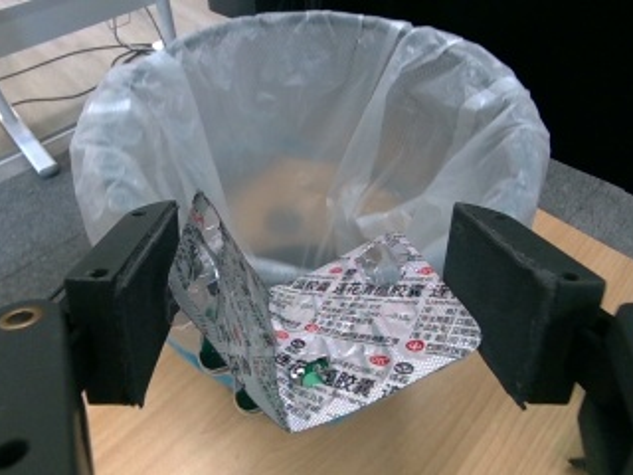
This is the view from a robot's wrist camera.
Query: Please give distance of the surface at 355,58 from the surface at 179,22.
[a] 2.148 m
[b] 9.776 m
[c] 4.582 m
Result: [a] 2.148 m
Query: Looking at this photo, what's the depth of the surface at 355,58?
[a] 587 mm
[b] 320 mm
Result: [b] 320 mm
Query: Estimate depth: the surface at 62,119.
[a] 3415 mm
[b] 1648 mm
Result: [b] 1648 mm
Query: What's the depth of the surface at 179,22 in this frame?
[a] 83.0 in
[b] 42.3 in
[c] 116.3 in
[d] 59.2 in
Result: [a] 83.0 in
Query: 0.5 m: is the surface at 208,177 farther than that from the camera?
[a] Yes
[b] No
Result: [b] No
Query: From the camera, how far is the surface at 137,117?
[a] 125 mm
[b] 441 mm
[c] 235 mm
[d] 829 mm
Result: [c] 235 mm
